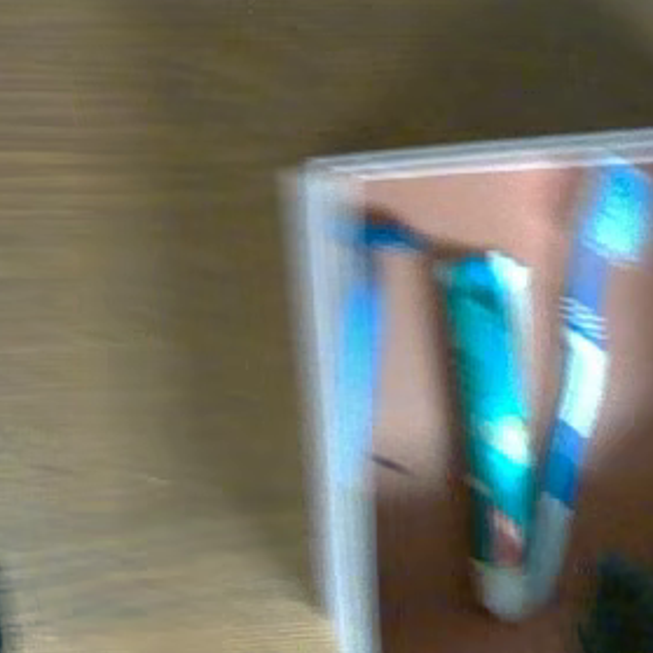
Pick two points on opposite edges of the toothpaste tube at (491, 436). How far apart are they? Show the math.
True size ≈ 15.0 cm
Edges: (482, 253), (501, 616)
Size in the image = √((501 - 482)² + (616 - 253)²) = 363 px
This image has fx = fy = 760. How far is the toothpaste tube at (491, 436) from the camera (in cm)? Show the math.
Depth = focal length × true size / size in the image = 760 × 15.0 / 363 = 31.4 cm
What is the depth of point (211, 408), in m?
0.307
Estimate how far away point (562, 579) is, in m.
0.333
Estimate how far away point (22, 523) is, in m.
0.306
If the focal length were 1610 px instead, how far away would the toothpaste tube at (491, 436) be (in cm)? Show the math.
Depth = focal length × true size / size in the image = 1610 × 15.0 / 363 = 66.5 cm
